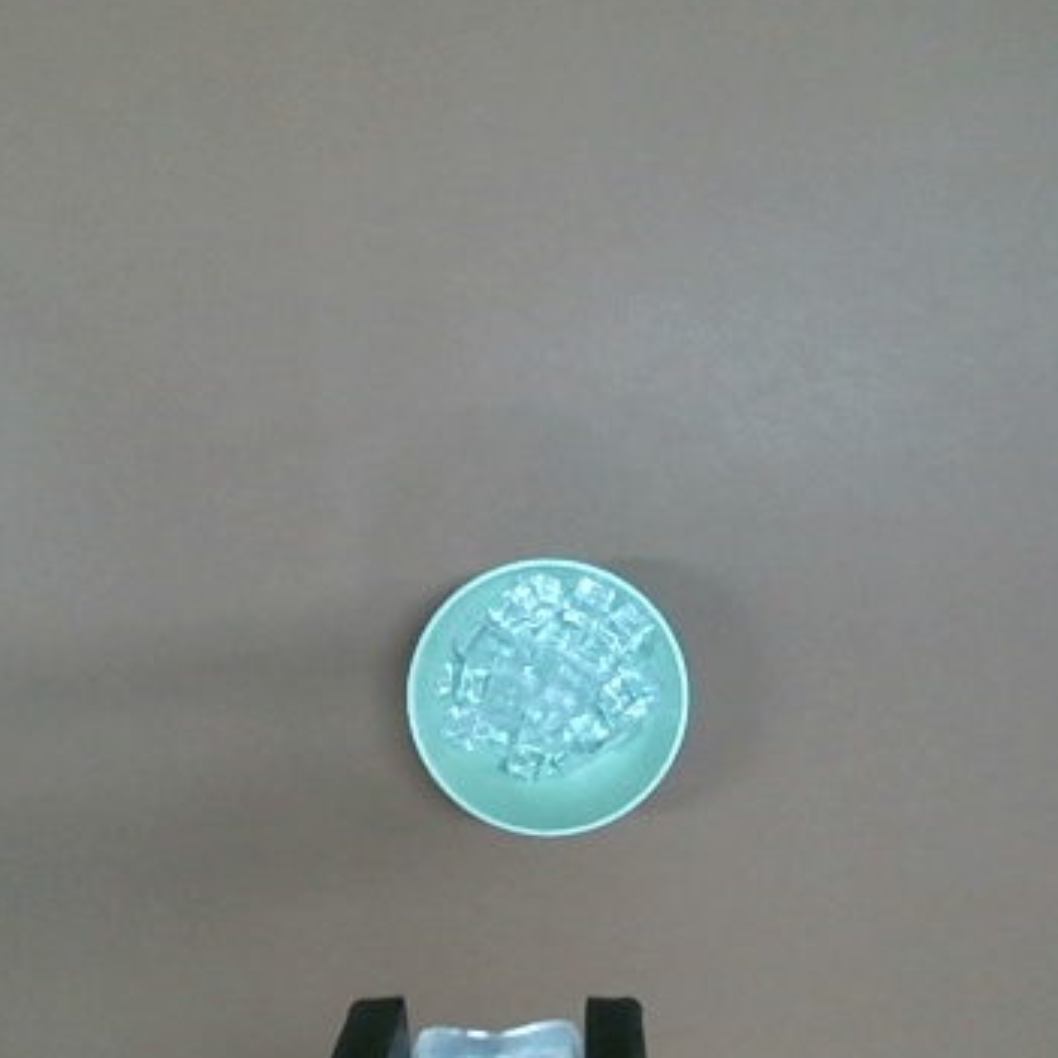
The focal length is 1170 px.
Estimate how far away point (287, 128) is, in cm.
57.1
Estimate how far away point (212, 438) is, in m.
0.59
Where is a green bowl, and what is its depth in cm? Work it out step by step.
Location: (595, 797)
Opposite edges: (408, 697), (688, 697)
Size in pixels = 688 - 408 = 280 px
Real size ~ 13.6 cm
Distance = focal length * real size / size in pixels = 1170 * 13.6 / 280 = 56.8 cm
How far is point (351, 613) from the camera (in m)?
0.60
